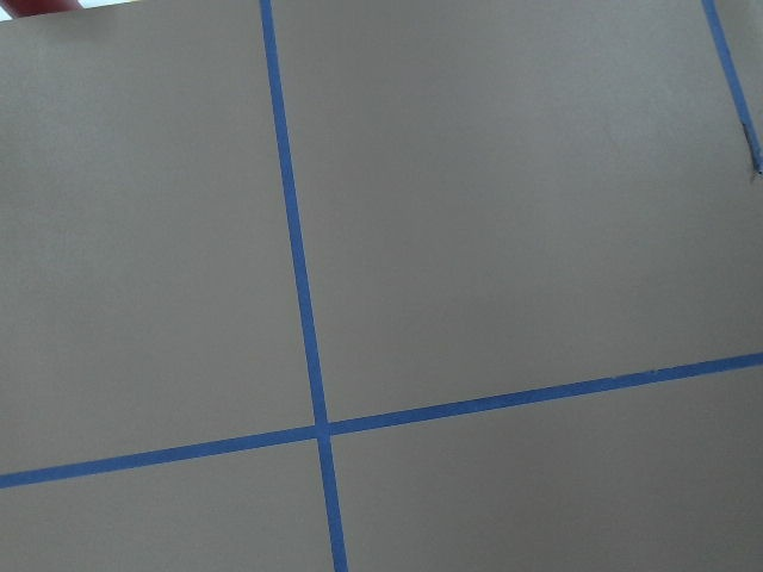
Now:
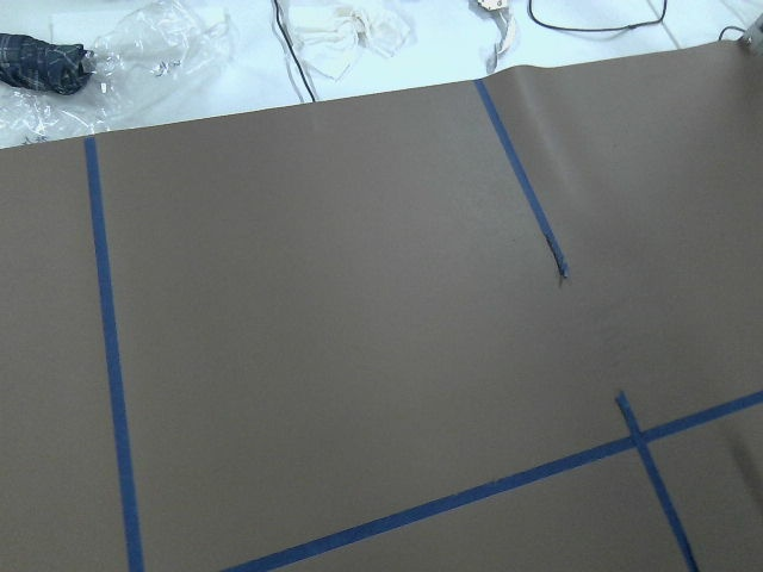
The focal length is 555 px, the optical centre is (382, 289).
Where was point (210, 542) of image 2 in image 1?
[381, 389]
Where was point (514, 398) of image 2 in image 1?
[685, 292]
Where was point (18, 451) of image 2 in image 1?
[215, 289]
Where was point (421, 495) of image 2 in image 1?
[580, 373]
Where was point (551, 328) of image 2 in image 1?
[735, 224]
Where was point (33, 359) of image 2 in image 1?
[225, 208]
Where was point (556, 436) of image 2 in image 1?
[724, 335]
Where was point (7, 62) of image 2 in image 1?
out of view
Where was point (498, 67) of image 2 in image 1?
out of view
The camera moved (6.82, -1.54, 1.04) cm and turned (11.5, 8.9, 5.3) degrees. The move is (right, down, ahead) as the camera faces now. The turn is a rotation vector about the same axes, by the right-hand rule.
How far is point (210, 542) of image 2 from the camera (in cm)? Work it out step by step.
Same point in image 1: (381, 389)
Lens distortion: small
Corrected for the turn = (381, 389) rotated by (-11.5, -8.9, -5.3) degrees = (307, 516)
Disparity in x = 307 - 210 = 97 px
Pixels from centre = 307 - 382 = -75 px
Depth = (focal length * move right - pixels from centre * move ahead) / disparity = (555 * 6.82 - (-75) * 1.04) / 97 = (3785.1 - (-78)) / 97 = 3863.1 / 97 = 39.8 cm
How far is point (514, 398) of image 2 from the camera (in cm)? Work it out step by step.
Same point in image 1: (685, 292)
Lens distortion: small
Corrected for the turn = (685, 292) rotated by (-11.5, -8.9, -5.3) degrees = (589, 378)
Disparity in x = 589 - 514 = 75 px
Pixels from centre = 589 - 382 = 207 px
Depth = (focal length * move right - pixels from centre * move ahead) / disparity = (555 * 6.82 - 207 * 1.04) / 75 = (3785.1 - 215.28) / 75 = 3569.82 / 75 = 47.6 cm
